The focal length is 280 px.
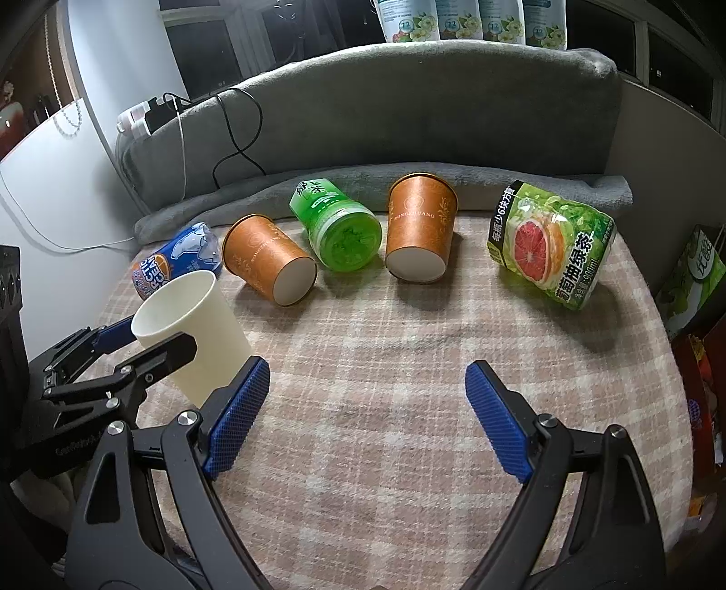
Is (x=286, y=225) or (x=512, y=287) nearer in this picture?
(x=512, y=287)

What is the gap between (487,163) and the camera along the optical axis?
29.6cm

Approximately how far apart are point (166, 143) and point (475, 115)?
0.466 meters

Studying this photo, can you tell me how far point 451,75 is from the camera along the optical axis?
8.86 inches

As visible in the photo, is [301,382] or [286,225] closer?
[301,382]

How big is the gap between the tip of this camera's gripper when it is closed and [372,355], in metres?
0.084

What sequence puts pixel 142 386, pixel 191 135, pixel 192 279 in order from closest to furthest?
pixel 142 386 → pixel 192 279 → pixel 191 135

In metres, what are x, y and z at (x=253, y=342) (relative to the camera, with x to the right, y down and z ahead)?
(-0.102, 0.051, 0.241)

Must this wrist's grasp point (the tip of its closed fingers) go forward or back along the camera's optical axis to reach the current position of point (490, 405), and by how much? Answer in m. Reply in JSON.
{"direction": "back", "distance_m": 0.042}

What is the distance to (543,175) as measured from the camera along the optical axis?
284mm

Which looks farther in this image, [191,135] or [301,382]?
[191,135]

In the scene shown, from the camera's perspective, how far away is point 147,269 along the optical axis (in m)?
0.270

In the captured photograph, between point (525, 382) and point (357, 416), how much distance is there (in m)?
0.122

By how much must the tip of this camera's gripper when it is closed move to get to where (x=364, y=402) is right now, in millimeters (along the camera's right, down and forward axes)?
(-1, 45, 56)

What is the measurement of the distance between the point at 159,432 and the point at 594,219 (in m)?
0.259

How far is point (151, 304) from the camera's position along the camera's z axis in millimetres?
168

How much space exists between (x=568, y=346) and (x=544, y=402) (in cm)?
5.4

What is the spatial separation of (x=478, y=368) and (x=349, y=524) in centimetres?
13.1

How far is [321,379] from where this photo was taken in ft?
0.674

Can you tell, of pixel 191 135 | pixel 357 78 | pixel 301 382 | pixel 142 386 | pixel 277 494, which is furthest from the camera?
pixel 191 135

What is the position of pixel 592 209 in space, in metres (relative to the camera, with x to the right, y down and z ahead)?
(0.172, -0.058, 0.153)

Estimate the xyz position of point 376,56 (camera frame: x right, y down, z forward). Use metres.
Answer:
(0.013, -0.248, 0.226)

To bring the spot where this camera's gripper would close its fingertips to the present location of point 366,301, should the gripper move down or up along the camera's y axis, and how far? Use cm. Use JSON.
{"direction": "up", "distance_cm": 2.4}

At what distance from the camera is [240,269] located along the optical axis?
0.247m

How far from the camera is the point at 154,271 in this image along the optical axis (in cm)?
27.2

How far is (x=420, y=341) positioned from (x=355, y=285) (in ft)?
0.283

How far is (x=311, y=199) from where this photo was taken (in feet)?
0.894
